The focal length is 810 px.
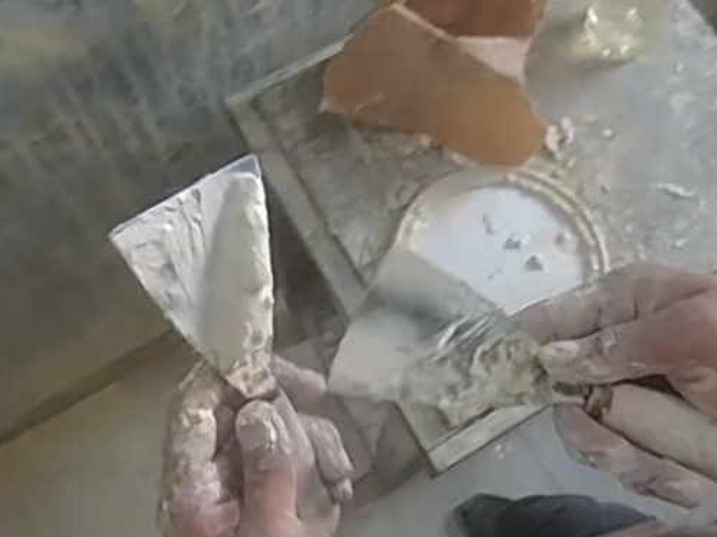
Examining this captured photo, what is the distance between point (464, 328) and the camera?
337 millimetres

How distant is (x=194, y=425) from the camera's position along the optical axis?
0.322 meters

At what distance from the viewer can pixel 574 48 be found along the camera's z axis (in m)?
0.754

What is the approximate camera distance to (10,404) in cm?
127.5

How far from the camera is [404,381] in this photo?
12.96 inches

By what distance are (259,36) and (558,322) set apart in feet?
1.981

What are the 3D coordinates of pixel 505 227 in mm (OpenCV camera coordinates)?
(128, -36, 699)

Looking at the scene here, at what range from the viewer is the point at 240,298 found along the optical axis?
1.039 feet

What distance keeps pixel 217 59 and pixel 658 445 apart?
25.77 inches

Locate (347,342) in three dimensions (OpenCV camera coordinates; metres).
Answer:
(-0.004, 0.031, 0.338)

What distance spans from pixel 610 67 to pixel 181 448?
0.588m

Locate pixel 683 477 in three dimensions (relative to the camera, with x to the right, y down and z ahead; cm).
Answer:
(11.8, 7.5, 29.4)

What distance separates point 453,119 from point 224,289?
1.366 feet

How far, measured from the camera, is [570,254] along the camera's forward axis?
2.256ft

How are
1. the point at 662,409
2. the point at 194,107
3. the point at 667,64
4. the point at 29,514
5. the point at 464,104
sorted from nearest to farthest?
the point at 662,409 < the point at 464,104 < the point at 667,64 < the point at 194,107 < the point at 29,514

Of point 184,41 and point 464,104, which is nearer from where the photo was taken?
point 464,104

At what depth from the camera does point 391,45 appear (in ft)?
2.050

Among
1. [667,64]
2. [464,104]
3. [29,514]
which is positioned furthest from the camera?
[29,514]

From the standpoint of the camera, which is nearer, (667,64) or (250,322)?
(250,322)

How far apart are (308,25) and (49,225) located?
37.7cm

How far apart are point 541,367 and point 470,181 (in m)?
0.403

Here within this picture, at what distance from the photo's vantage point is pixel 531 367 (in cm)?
32.5

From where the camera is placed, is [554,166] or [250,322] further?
[554,166]
